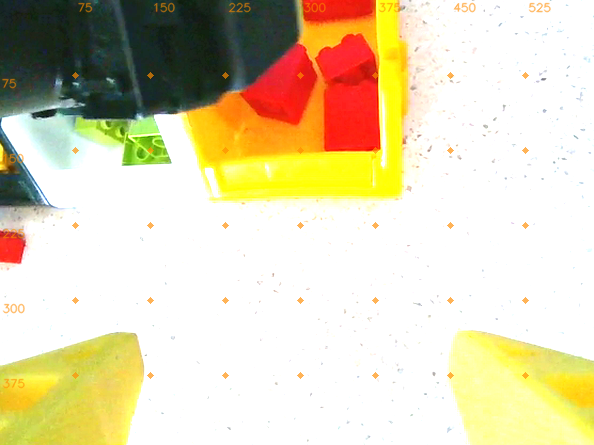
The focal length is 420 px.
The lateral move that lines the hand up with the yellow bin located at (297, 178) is 0.3 cm to the right.
